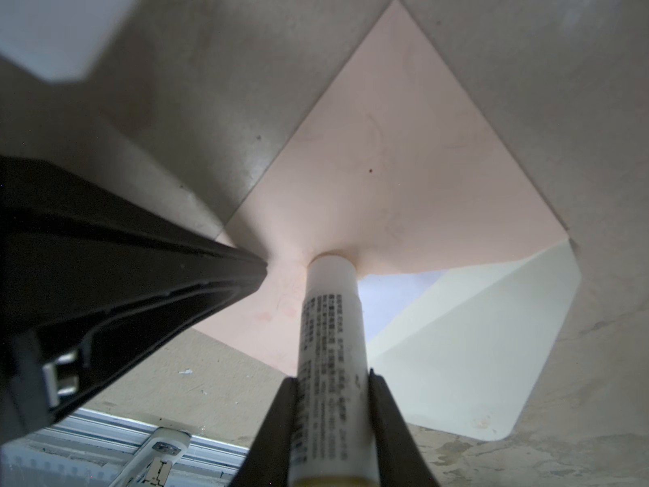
### Find the depth of the letter at (390, 295). Report lengths in centimeters. Number only.
13.5

### What's the 3D distance the white glue stick at (333, 329) to the letter at (390, 295), in centimeters? Number only.
5.0

### I'd like the distance from the camera to the spot at pixel (397, 118). Report lengths in centimeters. Number only.
9.2

### distance camera the white glue stick at (333, 329)
Report lengths in centimeters. Number only.
9.4

### Depth of the spot at pixel (617, 384) from the viewer, in centimeters? Number only.
17.6

